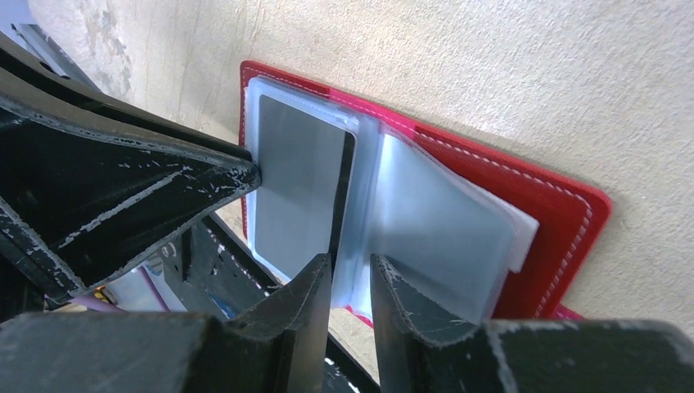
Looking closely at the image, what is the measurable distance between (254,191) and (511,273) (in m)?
0.118

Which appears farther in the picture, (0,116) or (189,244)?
(189,244)

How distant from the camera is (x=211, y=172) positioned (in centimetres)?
14.9

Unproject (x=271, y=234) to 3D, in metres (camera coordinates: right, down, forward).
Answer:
(-0.040, 0.016, 0.174)

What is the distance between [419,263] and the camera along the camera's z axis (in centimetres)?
13.1

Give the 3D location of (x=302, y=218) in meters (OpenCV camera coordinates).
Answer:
(-0.022, 0.007, 0.156)

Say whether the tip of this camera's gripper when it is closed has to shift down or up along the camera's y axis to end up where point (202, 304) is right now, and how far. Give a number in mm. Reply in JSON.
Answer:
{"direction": "down", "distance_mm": 64}

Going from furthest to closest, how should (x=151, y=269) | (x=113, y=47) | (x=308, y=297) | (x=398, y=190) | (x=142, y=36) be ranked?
(x=151, y=269) > (x=113, y=47) > (x=142, y=36) > (x=398, y=190) > (x=308, y=297)

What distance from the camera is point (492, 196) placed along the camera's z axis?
11.0 cm

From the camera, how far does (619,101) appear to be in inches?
3.28

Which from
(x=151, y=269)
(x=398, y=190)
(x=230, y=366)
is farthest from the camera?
(x=151, y=269)

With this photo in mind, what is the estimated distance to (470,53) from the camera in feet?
0.334

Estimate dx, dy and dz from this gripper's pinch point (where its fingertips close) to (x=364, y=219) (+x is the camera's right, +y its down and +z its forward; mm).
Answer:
(6, -19, -6)

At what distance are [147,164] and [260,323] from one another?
0.298 ft

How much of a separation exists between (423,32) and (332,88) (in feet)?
0.141

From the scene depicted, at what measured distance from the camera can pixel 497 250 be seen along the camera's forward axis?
11.0 centimetres

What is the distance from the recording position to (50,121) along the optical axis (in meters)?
0.101

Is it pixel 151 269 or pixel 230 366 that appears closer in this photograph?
pixel 230 366

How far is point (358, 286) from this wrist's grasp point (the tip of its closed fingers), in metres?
0.015

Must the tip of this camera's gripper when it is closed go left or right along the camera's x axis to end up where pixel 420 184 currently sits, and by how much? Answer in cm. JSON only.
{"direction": "right", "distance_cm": 2.5}

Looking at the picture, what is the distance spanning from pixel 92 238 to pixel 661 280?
17.8 centimetres

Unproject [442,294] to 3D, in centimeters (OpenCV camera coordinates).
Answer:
(3.2, 3.3, 12.8)

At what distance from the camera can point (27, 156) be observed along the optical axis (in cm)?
10.8

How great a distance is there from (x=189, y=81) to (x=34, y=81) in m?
0.104

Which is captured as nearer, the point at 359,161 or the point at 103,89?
the point at 359,161

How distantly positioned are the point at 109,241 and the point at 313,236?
7.8 cm

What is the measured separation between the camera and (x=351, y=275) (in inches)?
6.11
